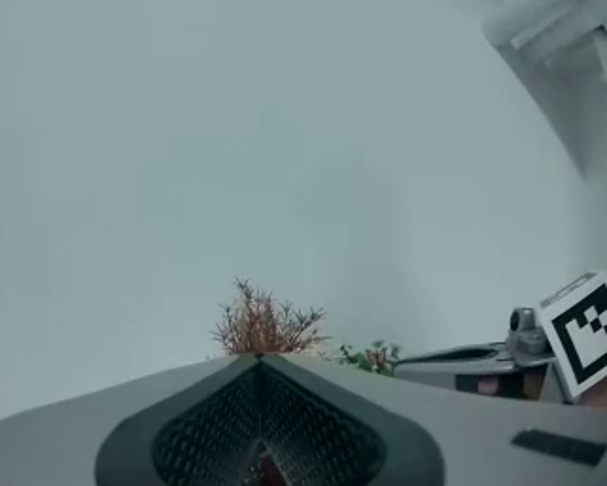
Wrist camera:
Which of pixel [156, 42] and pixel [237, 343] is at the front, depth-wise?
Pixel [237, 343].
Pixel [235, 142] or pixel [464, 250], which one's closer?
Pixel [235, 142].
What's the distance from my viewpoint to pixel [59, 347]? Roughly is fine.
Approx. 547 millimeters.
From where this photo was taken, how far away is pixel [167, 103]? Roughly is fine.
Approx. 616 millimeters.
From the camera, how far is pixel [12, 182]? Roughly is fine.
Approx. 514 millimeters.
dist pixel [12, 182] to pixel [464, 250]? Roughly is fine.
Approx. 1280 millimeters.
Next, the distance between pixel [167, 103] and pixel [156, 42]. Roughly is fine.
Approx. 207 millimeters.
